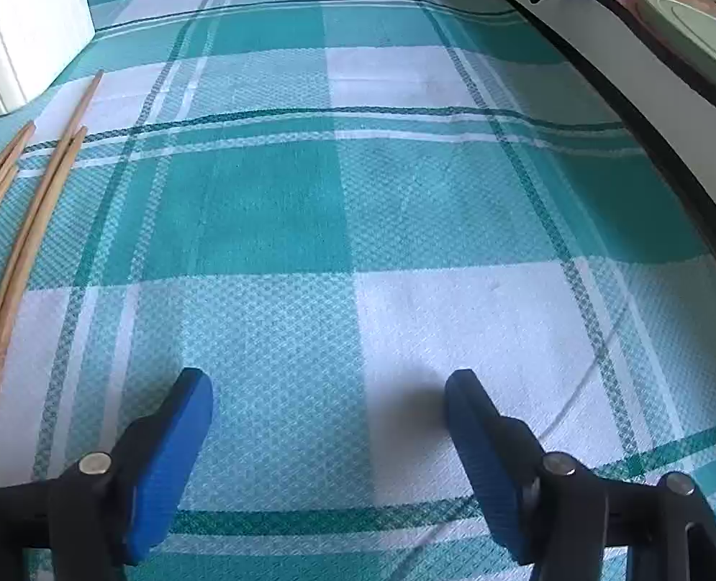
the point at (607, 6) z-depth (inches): 7.6
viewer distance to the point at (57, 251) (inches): 5.7
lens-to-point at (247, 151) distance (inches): 7.1
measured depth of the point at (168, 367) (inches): 4.9
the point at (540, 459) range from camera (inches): 3.1
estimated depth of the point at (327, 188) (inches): 6.7
